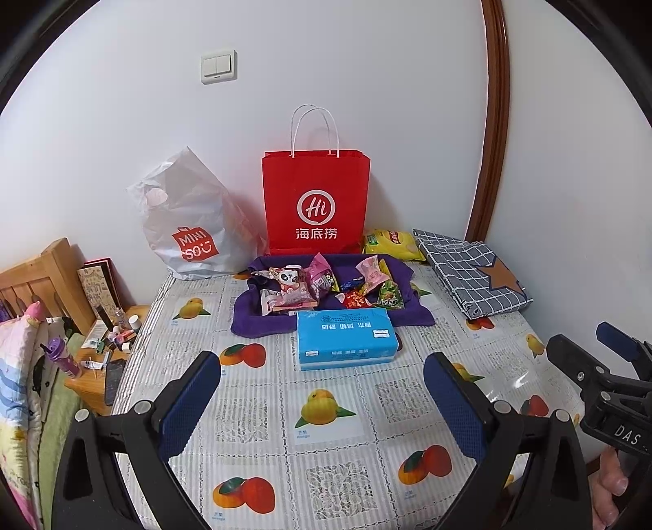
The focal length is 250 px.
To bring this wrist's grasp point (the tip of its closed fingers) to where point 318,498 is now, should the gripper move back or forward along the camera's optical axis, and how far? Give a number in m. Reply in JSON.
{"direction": "forward", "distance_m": 0.098}

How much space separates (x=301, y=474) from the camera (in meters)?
0.255

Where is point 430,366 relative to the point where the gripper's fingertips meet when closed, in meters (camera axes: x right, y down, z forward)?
(0.051, 0.004, -0.025)

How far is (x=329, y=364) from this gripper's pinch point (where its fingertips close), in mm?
273

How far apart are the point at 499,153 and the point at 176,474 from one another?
3.538 feet

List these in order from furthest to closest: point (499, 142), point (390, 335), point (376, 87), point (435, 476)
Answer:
point (499, 142)
point (376, 87)
point (390, 335)
point (435, 476)

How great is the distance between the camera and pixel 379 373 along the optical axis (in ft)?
1.282

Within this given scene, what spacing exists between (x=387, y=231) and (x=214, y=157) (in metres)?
0.518

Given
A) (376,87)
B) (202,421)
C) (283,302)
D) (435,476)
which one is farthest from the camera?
(376,87)

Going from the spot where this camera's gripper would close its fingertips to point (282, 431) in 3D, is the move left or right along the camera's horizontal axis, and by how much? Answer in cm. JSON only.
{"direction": "left", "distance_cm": 5.4}

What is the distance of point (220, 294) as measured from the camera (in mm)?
535

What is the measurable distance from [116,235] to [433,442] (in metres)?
0.960

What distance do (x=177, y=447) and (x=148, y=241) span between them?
23.11 inches

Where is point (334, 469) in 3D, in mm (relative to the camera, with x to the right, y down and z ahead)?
(16, 244, 262)

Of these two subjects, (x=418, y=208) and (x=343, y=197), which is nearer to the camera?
(x=343, y=197)

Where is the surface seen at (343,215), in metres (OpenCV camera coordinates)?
(0.048, -0.156, 0.559)

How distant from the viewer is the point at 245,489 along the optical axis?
9.07 inches

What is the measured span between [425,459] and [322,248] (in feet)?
1.637

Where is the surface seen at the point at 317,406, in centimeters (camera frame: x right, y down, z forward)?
(-0.7, 18.2, 34.1)

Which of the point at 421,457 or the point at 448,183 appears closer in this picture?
the point at 421,457

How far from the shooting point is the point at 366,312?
0.419 metres

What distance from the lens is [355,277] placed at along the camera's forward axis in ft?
1.945

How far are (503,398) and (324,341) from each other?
342mm

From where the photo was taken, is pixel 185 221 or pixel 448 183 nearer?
pixel 185 221

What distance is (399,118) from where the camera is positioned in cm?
55.0

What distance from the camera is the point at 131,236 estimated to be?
60.9cm

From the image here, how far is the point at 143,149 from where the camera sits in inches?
18.75
